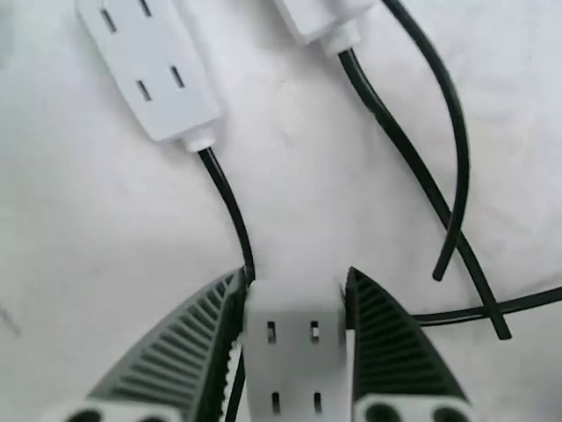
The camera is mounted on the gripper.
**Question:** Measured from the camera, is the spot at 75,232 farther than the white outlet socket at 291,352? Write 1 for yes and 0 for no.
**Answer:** 1

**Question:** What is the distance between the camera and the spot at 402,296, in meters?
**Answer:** Around 0.170 m.

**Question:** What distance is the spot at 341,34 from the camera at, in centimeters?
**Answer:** Around 12.1 cm.

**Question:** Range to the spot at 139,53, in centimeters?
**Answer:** Around 11.9 cm.

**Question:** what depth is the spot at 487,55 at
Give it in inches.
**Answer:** Around 5.0 in.

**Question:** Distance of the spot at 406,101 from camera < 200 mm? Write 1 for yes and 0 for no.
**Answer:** 1

